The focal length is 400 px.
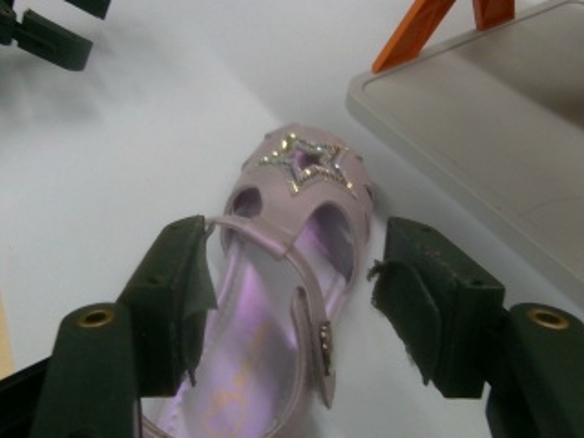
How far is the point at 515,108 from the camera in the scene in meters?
0.271

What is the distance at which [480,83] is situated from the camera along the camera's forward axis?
0.940 feet

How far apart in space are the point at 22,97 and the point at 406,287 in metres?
0.312

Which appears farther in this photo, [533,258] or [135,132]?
[135,132]

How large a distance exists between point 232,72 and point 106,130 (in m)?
0.105

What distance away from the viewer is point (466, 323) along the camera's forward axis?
2.97 inches

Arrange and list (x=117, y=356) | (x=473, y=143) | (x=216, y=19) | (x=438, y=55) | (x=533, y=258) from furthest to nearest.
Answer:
(x=216, y=19)
(x=438, y=55)
(x=473, y=143)
(x=533, y=258)
(x=117, y=356)

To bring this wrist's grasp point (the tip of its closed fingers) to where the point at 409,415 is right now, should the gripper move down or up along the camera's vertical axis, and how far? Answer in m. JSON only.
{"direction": "down", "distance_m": 0.071}

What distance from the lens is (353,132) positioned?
0.865ft

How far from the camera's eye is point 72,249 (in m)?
0.202

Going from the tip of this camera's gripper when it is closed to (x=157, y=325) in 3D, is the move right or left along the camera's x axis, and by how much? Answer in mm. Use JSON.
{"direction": "left", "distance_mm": 23}

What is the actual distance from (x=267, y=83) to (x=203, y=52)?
69 millimetres

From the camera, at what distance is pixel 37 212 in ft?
0.707

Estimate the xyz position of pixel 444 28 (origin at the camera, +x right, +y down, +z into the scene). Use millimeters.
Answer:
(126, -158, 340)

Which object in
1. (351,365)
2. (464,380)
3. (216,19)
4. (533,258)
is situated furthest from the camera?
(216,19)

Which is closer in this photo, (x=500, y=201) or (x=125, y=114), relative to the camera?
(x=500, y=201)

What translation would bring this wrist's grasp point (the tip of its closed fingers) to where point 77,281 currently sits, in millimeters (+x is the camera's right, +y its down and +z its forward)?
(-107, 23, 78)

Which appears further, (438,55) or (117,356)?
(438,55)

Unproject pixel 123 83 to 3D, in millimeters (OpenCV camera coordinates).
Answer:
(-129, -104, 292)

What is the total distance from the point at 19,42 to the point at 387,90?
0.787 ft

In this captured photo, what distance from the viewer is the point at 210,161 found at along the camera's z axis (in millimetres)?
244

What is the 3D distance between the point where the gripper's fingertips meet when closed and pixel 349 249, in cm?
6.3

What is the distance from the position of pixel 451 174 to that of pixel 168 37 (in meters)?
0.256

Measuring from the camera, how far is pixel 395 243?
9.8 cm

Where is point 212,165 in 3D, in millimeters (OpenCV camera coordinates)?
(-49, -33, 242)

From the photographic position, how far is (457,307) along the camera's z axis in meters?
0.075

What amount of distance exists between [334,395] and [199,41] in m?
0.293
